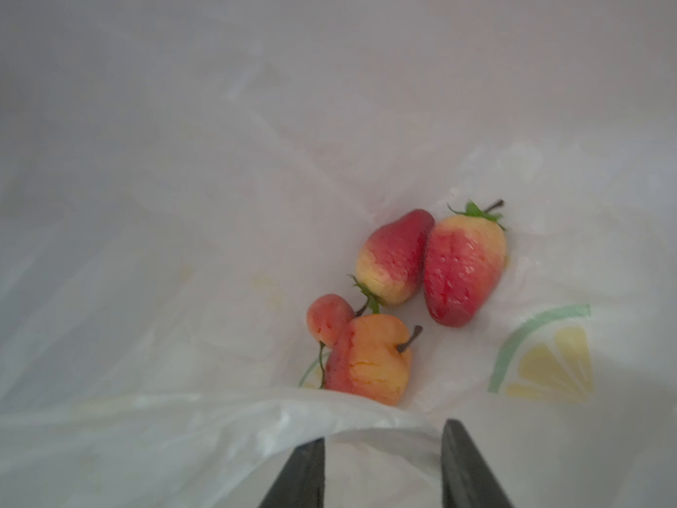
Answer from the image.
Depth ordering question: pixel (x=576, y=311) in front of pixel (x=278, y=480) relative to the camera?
nope
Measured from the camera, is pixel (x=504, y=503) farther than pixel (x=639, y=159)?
nope
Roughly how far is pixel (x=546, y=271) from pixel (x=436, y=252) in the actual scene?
7 centimeters
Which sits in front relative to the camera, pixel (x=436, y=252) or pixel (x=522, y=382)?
pixel (x=522, y=382)
